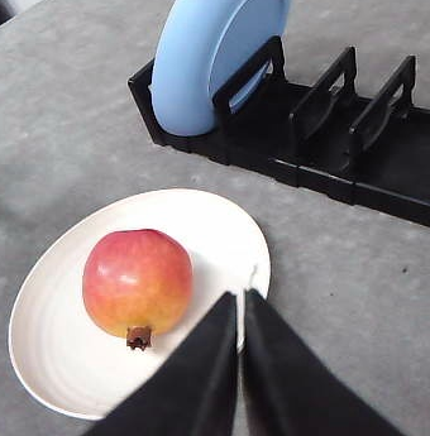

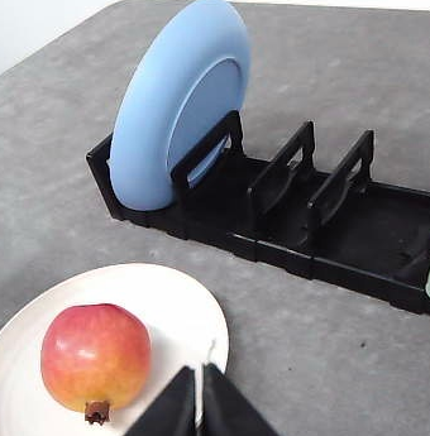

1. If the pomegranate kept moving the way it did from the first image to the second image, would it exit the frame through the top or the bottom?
The bottom.
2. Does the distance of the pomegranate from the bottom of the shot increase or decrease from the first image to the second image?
Decrease.
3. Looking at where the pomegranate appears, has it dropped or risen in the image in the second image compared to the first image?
Dropped.
